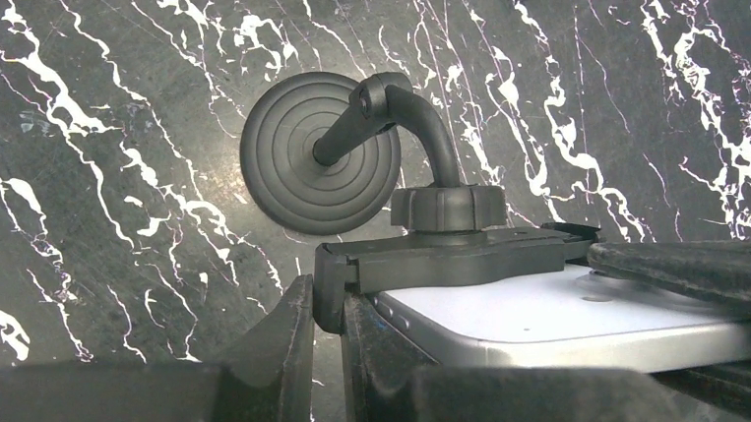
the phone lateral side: Right
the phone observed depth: 8.1 cm
